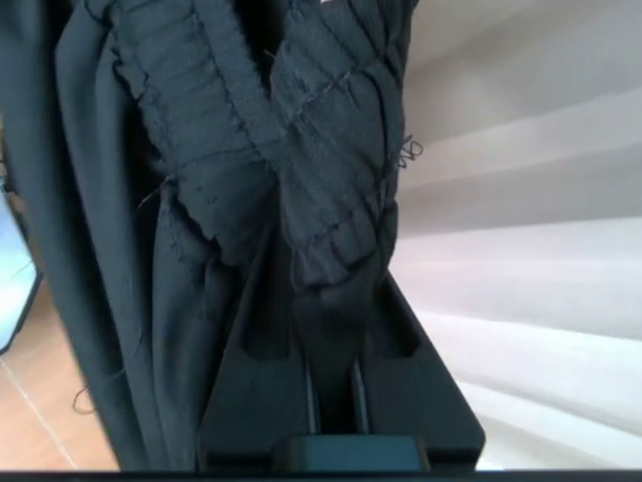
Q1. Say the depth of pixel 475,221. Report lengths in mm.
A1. 679 mm from the camera.

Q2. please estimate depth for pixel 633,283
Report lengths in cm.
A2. Its depth is about 51.0 cm.

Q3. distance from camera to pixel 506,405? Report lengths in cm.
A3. Its depth is about 74.4 cm.

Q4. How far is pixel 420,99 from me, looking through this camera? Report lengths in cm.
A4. I'd estimate 68.3 cm.

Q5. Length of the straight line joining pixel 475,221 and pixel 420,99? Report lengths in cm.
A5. They're about 20.5 cm apart.

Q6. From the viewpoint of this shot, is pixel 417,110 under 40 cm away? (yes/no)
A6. No.

